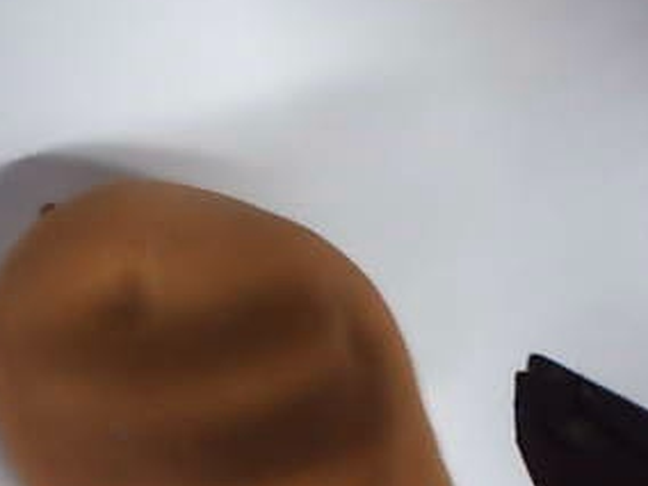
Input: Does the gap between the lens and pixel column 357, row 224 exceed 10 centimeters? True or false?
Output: true
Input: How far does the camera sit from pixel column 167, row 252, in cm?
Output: 15.6 centimeters
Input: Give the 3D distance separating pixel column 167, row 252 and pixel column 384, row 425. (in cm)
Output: 4.3 centimeters
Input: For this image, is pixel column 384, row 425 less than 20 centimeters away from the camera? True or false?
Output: true
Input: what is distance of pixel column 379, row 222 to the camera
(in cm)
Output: 23.8 centimeters
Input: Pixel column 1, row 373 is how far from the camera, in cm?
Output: 15.8 centimeters
